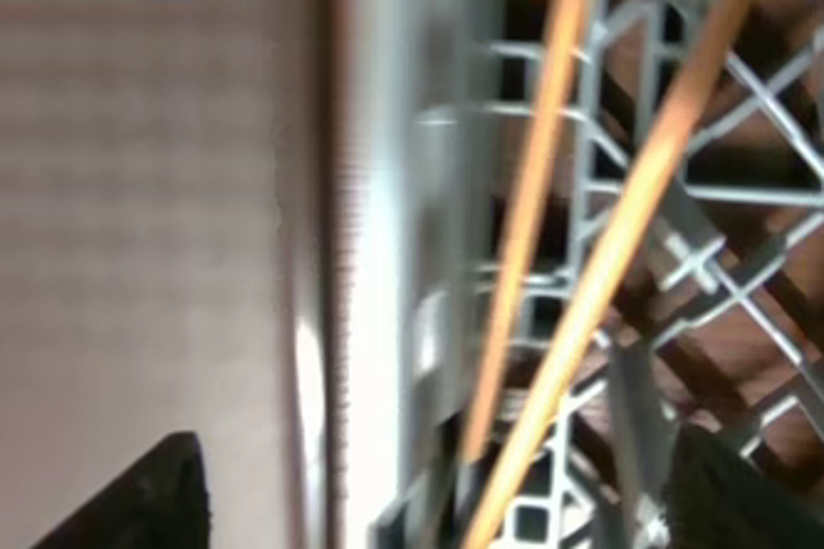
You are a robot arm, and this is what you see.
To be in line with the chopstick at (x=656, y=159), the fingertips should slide 41 millimetres right.
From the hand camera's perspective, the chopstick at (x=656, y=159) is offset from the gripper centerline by 15 millimetres up.
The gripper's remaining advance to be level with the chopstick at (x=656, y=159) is 73 millimetres.
